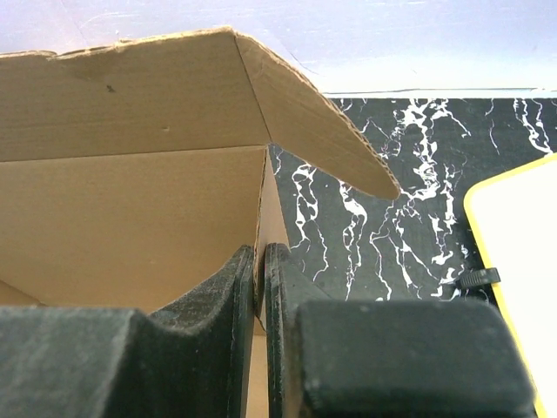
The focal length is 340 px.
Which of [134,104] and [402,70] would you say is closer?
[134,104]

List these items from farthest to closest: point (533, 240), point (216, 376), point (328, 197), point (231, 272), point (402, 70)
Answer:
point (402, 70), point (328, 197), point (533, 240), point (231, 272), point (216, 376)

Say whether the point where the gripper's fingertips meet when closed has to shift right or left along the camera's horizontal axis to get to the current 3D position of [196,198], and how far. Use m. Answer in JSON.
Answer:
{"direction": "left", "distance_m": 0.032}

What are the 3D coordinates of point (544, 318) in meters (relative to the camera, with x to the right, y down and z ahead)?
(0.208, 0.083, 0.265)

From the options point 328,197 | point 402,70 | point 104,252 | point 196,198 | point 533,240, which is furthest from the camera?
point 402,70

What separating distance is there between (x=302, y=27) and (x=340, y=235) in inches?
10.50

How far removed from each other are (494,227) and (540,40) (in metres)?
0.254

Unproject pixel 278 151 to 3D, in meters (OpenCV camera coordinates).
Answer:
(0.000, -0.078, 0.444)

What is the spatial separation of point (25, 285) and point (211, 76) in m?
0.276

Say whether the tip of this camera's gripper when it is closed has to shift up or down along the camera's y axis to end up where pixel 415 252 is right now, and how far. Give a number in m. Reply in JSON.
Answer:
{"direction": "down", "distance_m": 0.025}

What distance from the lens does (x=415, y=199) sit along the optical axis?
1.244 ft

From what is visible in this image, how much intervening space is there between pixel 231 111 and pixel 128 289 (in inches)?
7.92

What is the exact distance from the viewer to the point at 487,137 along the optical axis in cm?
40.4

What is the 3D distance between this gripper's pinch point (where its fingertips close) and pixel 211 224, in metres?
0.044

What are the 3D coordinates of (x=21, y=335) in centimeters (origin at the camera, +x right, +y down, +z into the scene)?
(-2.4, 1.1, 3.1)

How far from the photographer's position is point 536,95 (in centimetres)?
42.3

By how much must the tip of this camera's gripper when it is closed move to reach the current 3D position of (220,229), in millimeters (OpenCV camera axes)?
(-24, -7, 36)

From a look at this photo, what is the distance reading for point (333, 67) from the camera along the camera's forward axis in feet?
1.537

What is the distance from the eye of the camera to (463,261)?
337 mm

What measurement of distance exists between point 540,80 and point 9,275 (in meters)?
0.608

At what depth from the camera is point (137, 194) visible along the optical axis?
0.168 m

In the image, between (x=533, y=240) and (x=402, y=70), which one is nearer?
(x=533, y=240)

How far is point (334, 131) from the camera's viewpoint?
109mm

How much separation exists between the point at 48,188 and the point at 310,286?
14.6cm

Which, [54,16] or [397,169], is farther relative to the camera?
[54,16]

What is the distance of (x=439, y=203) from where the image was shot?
372 mm

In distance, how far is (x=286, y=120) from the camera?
0.113 m
